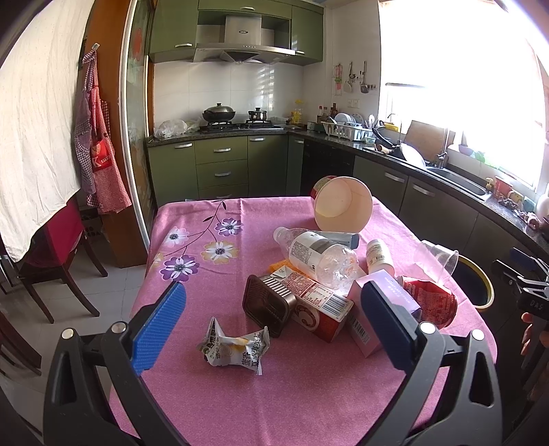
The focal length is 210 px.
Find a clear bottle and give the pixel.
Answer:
(318, 257)

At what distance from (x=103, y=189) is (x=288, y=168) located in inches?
63.13

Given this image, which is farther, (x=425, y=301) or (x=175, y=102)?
(x=175, y=102)

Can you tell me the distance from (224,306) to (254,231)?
206 mm

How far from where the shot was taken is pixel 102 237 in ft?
5.104

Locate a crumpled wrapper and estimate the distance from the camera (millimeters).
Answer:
(237, 348), 195 millimeters

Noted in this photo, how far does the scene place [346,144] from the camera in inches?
49.27

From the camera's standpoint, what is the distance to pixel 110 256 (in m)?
1.365

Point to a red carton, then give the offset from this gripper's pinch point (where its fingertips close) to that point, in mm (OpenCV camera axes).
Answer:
(316, 305), offset (51, 59, 100)

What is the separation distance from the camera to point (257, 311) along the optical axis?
256 millimetres

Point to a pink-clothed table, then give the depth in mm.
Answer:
(219,394), 171 mm

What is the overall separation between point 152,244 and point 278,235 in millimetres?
284

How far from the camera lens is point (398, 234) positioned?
0.467 metres

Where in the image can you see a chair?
(65,247)

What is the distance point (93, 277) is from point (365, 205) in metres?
1.776

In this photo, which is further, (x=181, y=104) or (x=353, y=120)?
(x=181, y=104)

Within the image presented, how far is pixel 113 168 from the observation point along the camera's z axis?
35.07 inches

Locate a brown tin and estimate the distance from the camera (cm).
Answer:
(268, 305), 23.8 cm

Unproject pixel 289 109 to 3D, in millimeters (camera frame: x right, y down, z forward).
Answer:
(207, -1376, 2241)

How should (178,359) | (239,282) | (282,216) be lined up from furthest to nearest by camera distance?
(282,216) > (239,282) > (178,359)

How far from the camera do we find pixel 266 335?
213 mm

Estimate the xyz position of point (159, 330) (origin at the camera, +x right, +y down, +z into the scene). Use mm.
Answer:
(-51, 48, 77)

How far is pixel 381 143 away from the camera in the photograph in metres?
1.205
